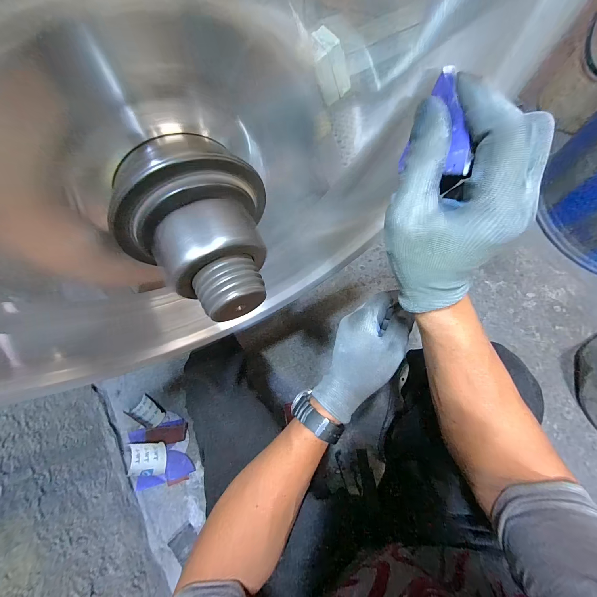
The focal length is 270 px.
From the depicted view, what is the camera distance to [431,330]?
24.0 cm

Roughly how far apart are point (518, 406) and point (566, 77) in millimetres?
1219

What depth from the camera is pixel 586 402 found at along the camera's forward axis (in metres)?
0.723

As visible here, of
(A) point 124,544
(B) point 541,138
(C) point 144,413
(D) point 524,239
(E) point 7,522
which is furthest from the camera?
(D) point 524,239

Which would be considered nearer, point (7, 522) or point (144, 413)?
point (7, 522)

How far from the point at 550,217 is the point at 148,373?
1.300 m

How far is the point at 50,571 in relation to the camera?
456 mm

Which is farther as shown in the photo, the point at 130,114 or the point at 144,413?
the point at 144,413

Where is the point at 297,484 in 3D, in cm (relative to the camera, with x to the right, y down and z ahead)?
(-0.1, 20.4, 30.0)

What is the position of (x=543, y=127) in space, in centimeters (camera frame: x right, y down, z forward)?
(14.0, -9.8, 15.7)

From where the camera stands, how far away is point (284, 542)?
293 millimetres

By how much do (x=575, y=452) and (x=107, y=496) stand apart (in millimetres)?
1150

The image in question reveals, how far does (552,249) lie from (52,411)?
1418 millimetres

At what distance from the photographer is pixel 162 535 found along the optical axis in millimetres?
675

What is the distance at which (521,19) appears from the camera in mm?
178

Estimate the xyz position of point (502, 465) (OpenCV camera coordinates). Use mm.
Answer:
(192, 158, 258)

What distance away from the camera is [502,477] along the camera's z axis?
263 millimetres

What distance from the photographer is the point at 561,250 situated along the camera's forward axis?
850mm

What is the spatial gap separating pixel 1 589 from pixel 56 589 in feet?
0.291

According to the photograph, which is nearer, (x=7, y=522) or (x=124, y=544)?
(x=7, y=522)

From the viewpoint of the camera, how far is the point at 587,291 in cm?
82.1

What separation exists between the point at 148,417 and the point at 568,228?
1.326 metres

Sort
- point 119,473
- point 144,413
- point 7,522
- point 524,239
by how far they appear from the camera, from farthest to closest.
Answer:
point 524,239 > point 144,413 > point 119,473 > point 7,522
